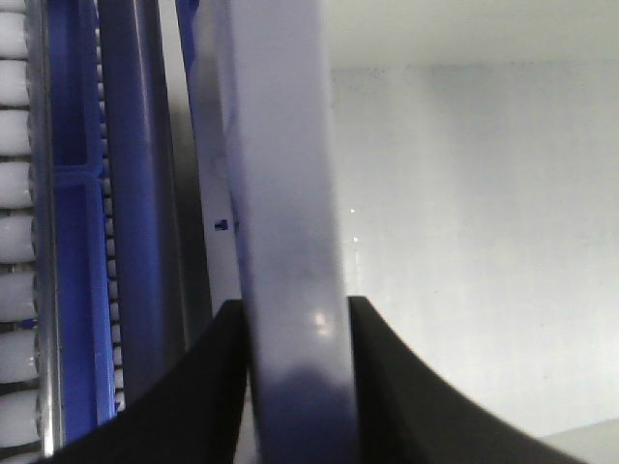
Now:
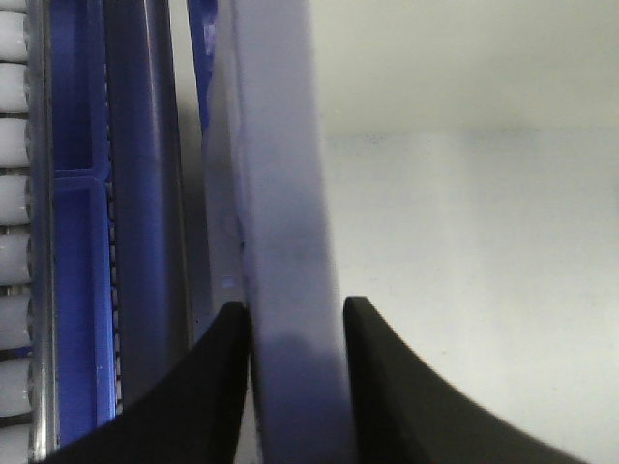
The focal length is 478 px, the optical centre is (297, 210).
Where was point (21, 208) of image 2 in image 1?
[25, 192]
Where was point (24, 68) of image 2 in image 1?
[25, 64]
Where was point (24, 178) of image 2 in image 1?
[27, 165]
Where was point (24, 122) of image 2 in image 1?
[26, 113]
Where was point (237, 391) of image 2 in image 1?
on the gripper
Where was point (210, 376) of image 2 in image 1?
on the gripper
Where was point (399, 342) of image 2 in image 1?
on the gripper
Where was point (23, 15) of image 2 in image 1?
[23, 16]
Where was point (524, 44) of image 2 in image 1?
[474, 35]
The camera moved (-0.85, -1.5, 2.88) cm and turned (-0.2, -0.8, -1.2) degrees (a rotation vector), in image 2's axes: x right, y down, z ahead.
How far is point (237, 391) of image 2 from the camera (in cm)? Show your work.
In image 1: it moves with the camera, so can't triangulate
Estimated depth ≈ 10.1 cm
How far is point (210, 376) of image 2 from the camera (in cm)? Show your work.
In image 1: it moves with the camera, so can't triangulate
Estimated depth ≈ 8.3 cm
